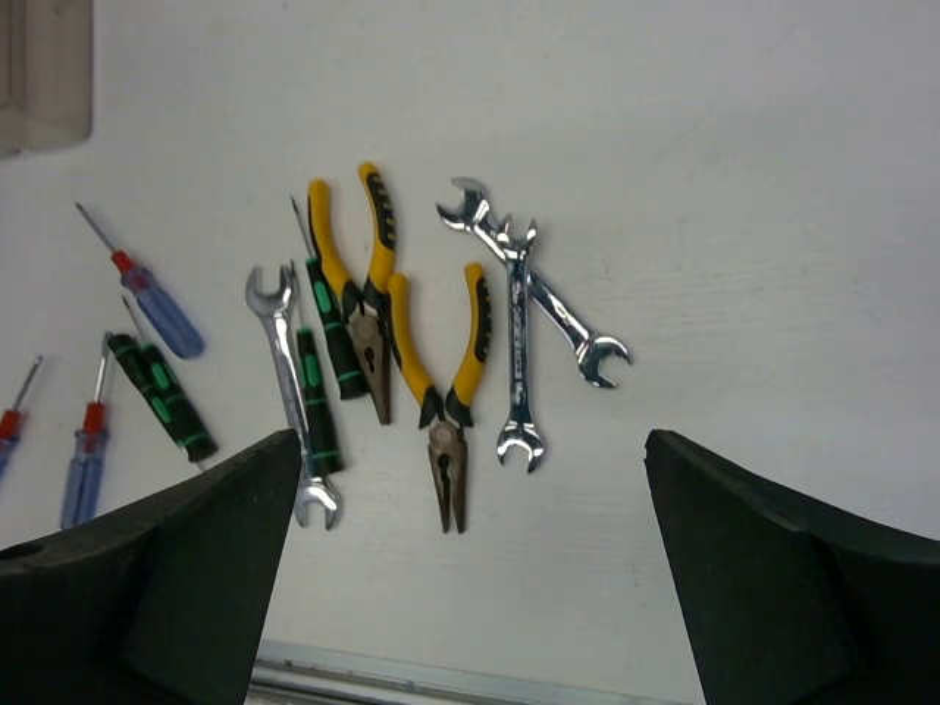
Prompt: With x growing to the right, is centre_x minus the shorter screwdriver seen at (181, 337)'s x greater than zero?
Response: yes

Prompt: Relative to the blue screwdriver seen at (85, 469), is the camera's pointing error a leftward one?
Response: no

Prompt: To tow the blue screwdriver seen at (85, 469) toward the nearer side edge of the picture, do you pull it right?
Response: no

